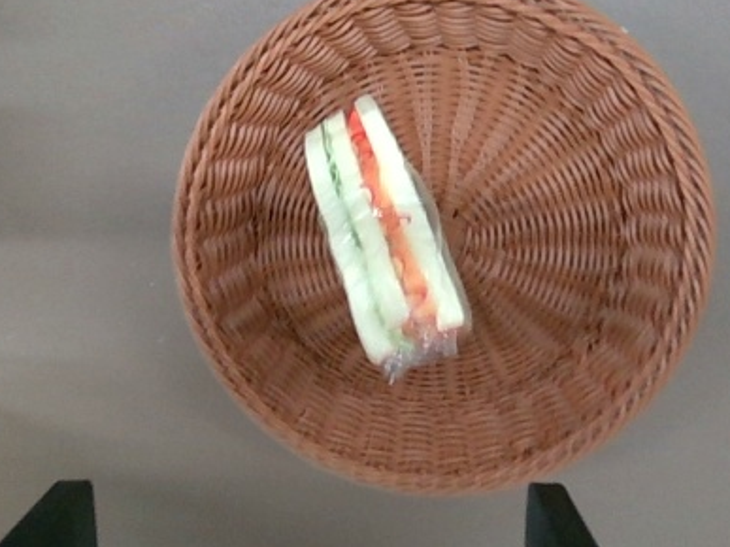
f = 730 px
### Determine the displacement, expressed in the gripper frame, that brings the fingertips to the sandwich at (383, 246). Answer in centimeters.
right 1.9 cm / up 2.7 cm / forward 19.4 cm

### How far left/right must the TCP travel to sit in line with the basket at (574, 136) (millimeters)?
right 130 mm

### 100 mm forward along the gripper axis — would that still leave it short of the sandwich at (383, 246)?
yep

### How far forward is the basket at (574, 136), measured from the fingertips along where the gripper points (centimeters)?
27.0 cm

